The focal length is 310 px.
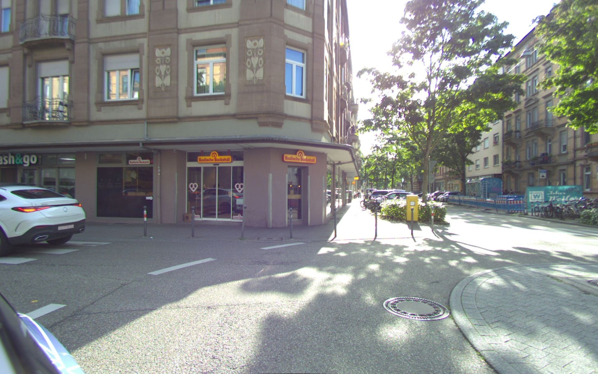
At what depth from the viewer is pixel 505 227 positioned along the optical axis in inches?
550

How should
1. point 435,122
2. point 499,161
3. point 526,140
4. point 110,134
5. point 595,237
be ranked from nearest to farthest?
point 595,237 → point 110,134 → point 435,122 → point 526,140 → point 499,161

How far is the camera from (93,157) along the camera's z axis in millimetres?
13289

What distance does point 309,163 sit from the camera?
492 inches

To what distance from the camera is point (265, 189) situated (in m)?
11.7

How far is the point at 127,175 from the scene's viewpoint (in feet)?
43.4

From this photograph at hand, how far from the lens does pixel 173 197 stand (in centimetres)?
1249

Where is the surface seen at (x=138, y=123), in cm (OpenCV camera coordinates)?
(-652, -255, 1301)

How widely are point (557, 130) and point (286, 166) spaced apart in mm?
31582

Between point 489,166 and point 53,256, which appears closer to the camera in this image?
point 53,256

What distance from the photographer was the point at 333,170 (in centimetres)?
1687

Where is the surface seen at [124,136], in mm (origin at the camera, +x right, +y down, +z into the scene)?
(-7202, -2046, 13172)

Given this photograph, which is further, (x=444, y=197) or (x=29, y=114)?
(x=444, y=197)

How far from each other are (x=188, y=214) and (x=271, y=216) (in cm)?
366

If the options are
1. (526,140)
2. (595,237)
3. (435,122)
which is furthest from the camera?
(526,140)

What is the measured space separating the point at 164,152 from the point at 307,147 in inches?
229

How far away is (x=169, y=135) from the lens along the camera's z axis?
12.7 m

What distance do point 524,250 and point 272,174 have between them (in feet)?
25.9

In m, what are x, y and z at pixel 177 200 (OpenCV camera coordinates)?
(-4.74, 0.56, 12.60)

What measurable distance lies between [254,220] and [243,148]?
8.83ft

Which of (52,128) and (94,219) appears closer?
(94,219)

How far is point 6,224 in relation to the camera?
7051mm

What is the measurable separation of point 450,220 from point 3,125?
23.2 meters
